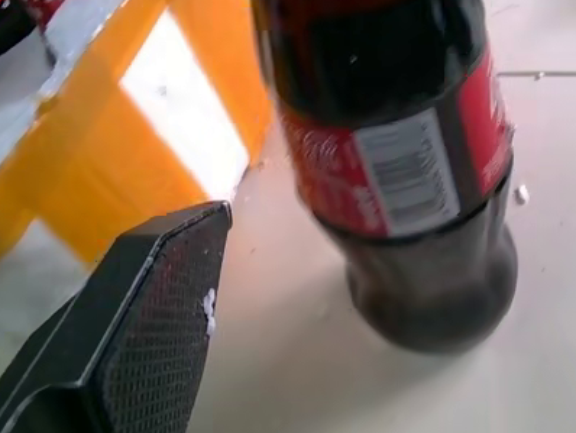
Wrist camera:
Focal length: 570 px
[request] The spot at pixel (x=71, y=183) or the spot at pixel (x=187, y=103), which one's closer? Format: JSON
[reply] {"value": "spot at pixel (x=71, y=183)"}
[request] Depth reading at the spot at pixel (x=171, y=67), in inches? Format: JSON
[reply] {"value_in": 8.1}
[request] In this image, which is closer: the spot at pixel (x=348, y=367) or the spot at pixel (x=133, y=393)? Format: JSON
[reply] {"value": "spot at pixel (x=133, y=393)"}
[request] From the camera, how far is the spot at pixel (x=132, y=115), in inches? Format: JSON
[reply] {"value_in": 7.4}
[request] Depth of the spot at pixel (x=543, y=323) from the viewer, in inches? Format: JSON
[reply] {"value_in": 6.8}
[request] How much distance lies between the spot at pixel (x=543, y=323) and the spot at pixel (x=132, y=115), point to point, in inches? Format: JSON
[reply] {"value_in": 5.8}
[request] Give me the direct distance from the spot at pixel (x=71, y=183) to the spot at pixel (x=348, y=367). In inches, please. Format: JSON
[reply] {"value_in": 4.0}
